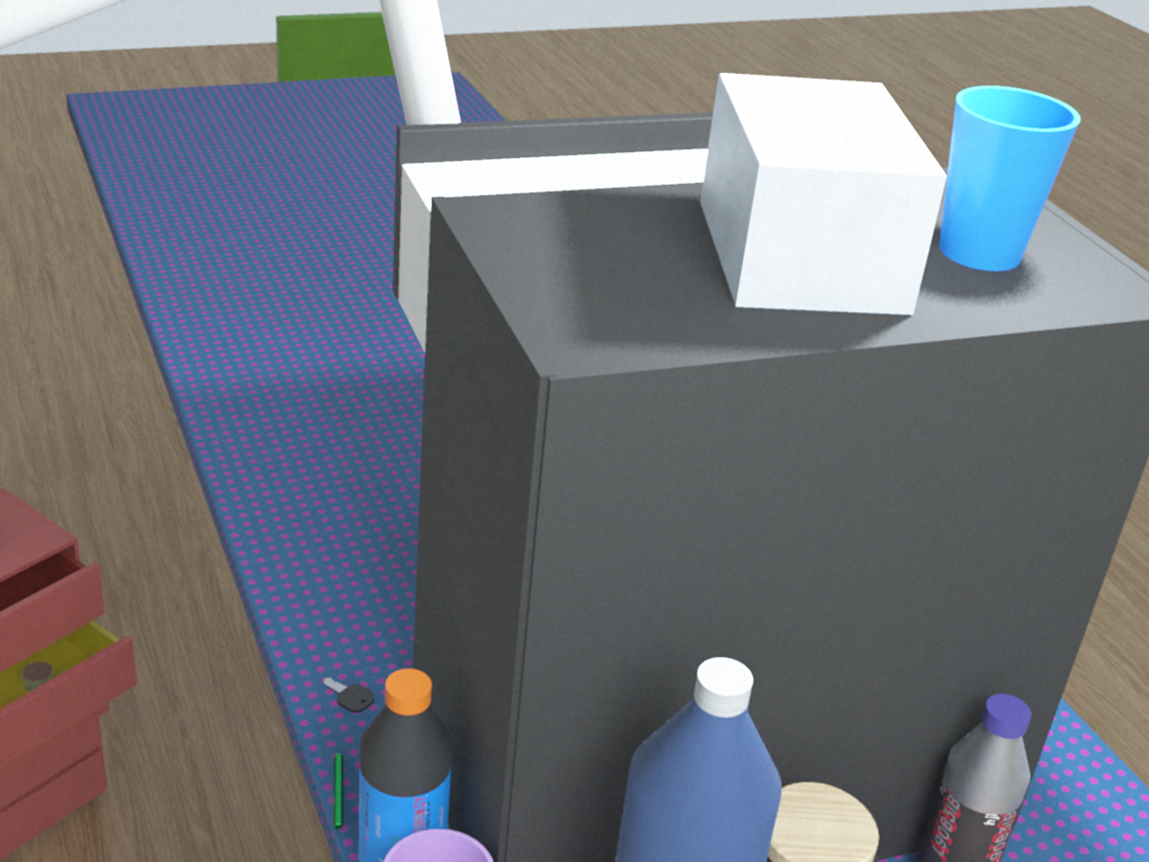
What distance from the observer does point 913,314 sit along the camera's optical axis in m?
0.865

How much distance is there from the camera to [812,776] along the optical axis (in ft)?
3.359

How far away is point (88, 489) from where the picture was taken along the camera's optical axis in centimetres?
291.9

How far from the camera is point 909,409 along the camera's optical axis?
2.829ft

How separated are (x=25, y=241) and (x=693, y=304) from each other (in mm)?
3310

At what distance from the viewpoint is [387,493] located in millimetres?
1447

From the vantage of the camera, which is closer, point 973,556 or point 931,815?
point 973,556

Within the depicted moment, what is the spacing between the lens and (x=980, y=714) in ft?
3.444

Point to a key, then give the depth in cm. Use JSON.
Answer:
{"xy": [351, 695], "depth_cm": 120.1}

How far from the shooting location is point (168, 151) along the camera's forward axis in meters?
2.096

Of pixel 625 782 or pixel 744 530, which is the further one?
pixel 625 782

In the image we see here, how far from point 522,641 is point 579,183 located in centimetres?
40.8

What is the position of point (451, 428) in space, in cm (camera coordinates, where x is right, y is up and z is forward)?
(-8.0, 0.2, 95.9)

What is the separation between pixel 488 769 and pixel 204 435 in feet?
2.187

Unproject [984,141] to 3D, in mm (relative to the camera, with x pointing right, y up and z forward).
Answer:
(245, 173, 879)

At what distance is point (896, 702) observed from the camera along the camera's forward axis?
1.010m

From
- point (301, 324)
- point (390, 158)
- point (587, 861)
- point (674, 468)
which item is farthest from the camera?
point (390, 158)

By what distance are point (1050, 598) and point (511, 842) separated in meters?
0.400
